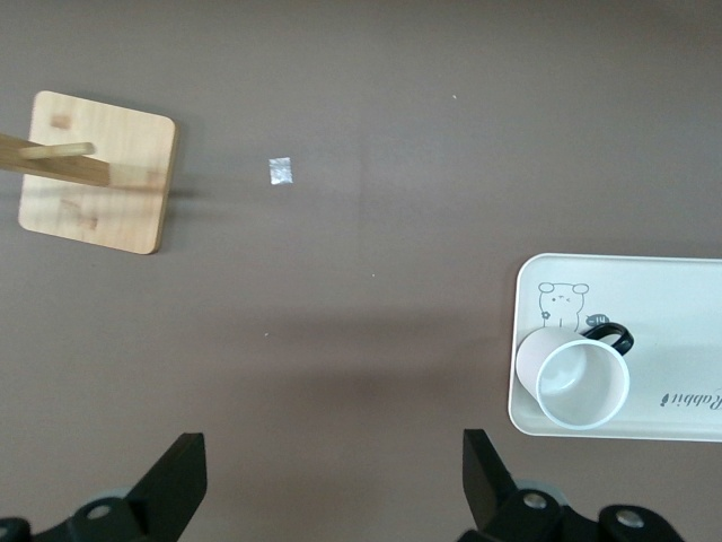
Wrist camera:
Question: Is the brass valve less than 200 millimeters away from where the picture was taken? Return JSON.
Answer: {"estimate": null}

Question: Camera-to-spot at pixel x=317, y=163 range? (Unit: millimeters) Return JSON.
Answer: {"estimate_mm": 503}

